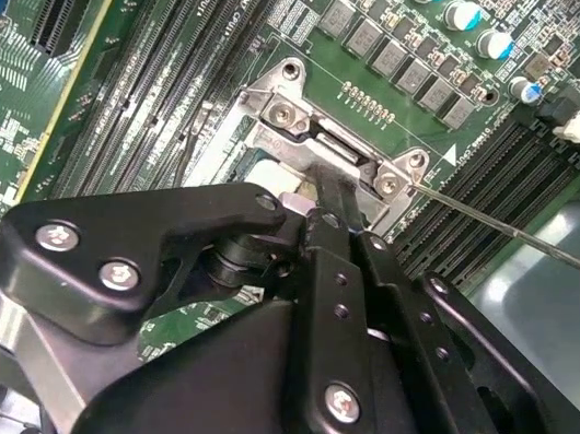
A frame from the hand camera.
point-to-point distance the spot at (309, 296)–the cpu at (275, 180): 3.2 in
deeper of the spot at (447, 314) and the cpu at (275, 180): The cpu at (275, 180)
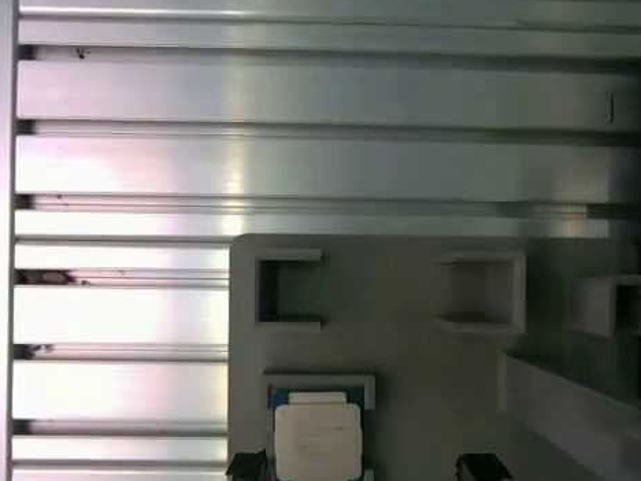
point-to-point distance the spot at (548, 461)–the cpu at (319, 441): 4.8 in
